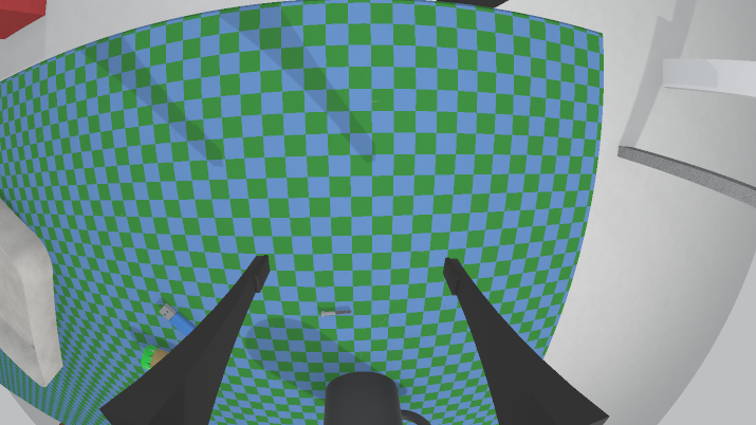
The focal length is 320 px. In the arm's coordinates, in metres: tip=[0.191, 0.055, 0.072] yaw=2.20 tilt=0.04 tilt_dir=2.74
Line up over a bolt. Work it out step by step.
Bolt: pixel (334, 312)
Spot straight below the gripper: (354, 225)
Gap right in the picture ≈ -0.014 m
Gap up in the picture ≈ -0.070 m
Picture right, in the arm's axes = (cos(yaw), sin(yaw)) = (cos(2.20), sin(2.20)) = (-0.589, 0.808)
Picture up, in the arm's axes = (-sin(yaw), cos(yaw)) = (-0.808, -0.589)
Move = gap right × picture right + gap up × picture up = -0.014 × (-0.589, 0.808) + (-0.070) × (-0.808, -0.589) = (0.065, 0.030) m
New position = tip + move = (0.191, 0.055) + (0.065, 0.030) = (0.256, 0.085) m
Distance to move = √(0.065² + 0.030²) = 0.072 m
Lined up already (within 0.02 m)? 0.072 ≥ 0.02, so no
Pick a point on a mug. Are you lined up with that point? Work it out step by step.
Mug: pixel (367, 410)
Spot straight below the gripper: (354, 225)
Gap right in the picture ≈ 0.010 m
Gap up in the picture ≈ -0.144 m
Picture right, in the arm's axes = (cos(yaw), sin(yaw)) = (cos(2.20), sin(2.20)) = (-0.589, 0.808)
Picture up, in the arm's axes = (-sin(yaw), cos(yaw)) = (-0.808, -0.589)
Move = gap right × picture right + gap up × picture up = 0.010 × (-0.589, 0.808) + (-0.144) × (-0.808, -0.589) = (0.110, 0.093) m
New position = tip + move = (0.191, 0.055) + (0.110, 0.093) = (0.301, 0.148) m
Distance to move = √(0.110² + 0.093²) = 0.144 m
Lined up (within 0.02 m)? 0.144 ≥ 0.02, so no
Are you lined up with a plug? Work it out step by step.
Plug: pixel (177, 319)
Spot straight below the gripper: (354, 225)
Gap right in the picture ≈ -0.149 m
Gap up in the picture ≈ -0.088 m
Picture right, in the arm's axes = (cos(yaw), sin(yaw)) = (cos(2.20), sin(2.20)) = (-0.589, 0.808)
Picture up, in the arm's axes = (-sin(yaw), cos(yaw)) = (-0.808, -0.589)
Move = gap right × picture right + gap up × picture up = -0.149 × (-0.589, 0.808) + (-0.088) × (-0.808, -0.589) = (0.159, -0.069) m
New position = tip + move = (0.191, 0.055) + (0.159, -0.069) = (0.350, -0.014) m
Distance to move = √(0.159² + (-0.069)²) = 0.173 m
Lined up (within 0.02 m)? 0.173 ≥ 0.02, so no
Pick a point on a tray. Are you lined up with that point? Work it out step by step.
Tray: pixel (25, 262)
Spot straight below the gripper: (354, 225)
Gap right in the picture ≈ -0.319 m
Gap up in the picture ≈ -0.040 m
Picture right, in the arm's axes = (cos(yaw), sin(yaw)) = (cos(2.20), sin(2.20)) = (-0.589, 0.808)
Picture up, in the arm's axes = (-sin(yaw), cos(yaw)) = (-0.808, -0.589)
Move = gap right × picture right + gap up × picture up = -0.319 × (-0.589, 0.808) + (-0.040) × (-0.808, -0.589) = (0.220, -0.234) m
New position = tip + move = (0.191, 0.055) + (0.220, -0.234) = (0.411, -0.179) m
Distance to move = √(0.220² + (-0.234)²) = 0.321 m
Lined up (within 0.02 m)? 0.321 ≥ 0.02, so no
